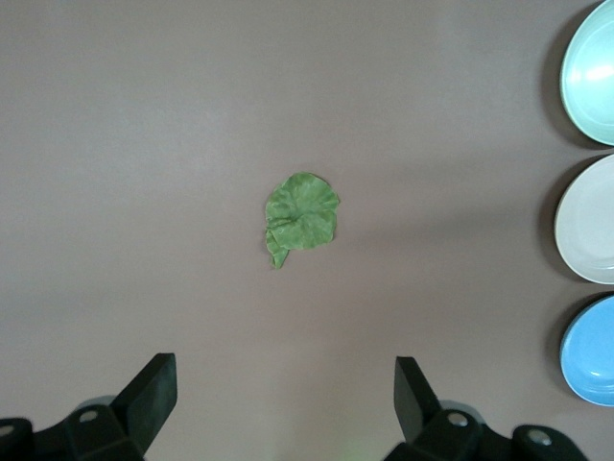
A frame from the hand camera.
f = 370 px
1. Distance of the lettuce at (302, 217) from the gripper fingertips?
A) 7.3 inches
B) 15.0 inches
B) 15.0 inches
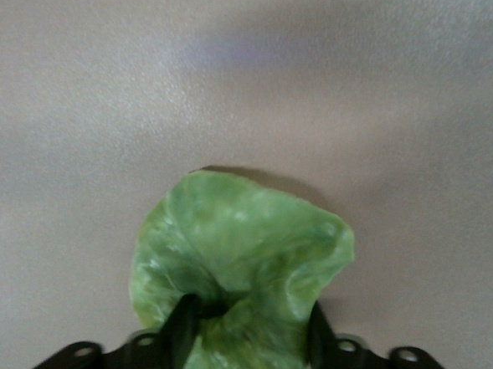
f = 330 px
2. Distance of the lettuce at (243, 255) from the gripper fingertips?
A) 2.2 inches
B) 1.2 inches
A) 2.2 inches
